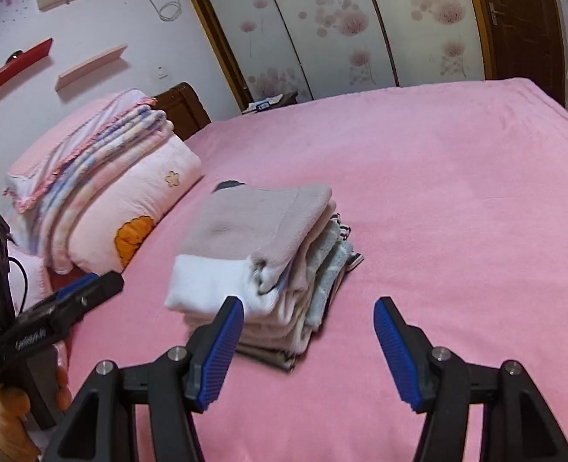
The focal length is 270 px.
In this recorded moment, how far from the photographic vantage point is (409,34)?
1.319 meters

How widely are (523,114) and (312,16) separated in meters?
1.640

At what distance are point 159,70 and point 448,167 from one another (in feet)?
6.296

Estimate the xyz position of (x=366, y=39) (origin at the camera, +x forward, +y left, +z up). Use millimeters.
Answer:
(1479, -558, 1380)

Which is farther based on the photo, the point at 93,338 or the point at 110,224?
the point at 110,224

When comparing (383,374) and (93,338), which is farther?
(93,338)

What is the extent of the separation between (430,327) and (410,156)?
47.7 centimetres

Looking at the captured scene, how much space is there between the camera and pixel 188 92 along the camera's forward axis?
5.282ft

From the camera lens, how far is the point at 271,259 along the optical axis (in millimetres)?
296

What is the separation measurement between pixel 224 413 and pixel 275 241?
276 mm

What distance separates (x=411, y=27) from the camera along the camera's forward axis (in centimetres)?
127.0

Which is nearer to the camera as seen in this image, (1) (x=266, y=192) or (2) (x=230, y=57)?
(1) (x=266, y=192)

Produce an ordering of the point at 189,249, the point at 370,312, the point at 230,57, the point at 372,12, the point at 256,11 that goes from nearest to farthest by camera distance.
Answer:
the point at 370,312 → the point at 189,249 → the point at 372,12 → the point at 256,11 → the point at 230,57

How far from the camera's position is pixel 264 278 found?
0.931 feet

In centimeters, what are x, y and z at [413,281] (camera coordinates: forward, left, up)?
(36.9, -19.7, -7.8)

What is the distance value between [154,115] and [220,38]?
168.6 centimetres

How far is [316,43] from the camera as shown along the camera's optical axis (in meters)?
1.657

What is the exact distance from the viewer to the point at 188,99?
161.6 cm

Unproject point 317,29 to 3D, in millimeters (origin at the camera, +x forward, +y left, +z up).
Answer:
(1560, -210, 1505)

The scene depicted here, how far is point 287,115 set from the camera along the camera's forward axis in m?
1.339

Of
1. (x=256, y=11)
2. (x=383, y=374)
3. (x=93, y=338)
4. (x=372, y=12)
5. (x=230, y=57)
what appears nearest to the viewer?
(x=383, y=374)

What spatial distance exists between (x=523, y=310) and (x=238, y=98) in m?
2.527

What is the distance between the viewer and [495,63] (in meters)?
1.475
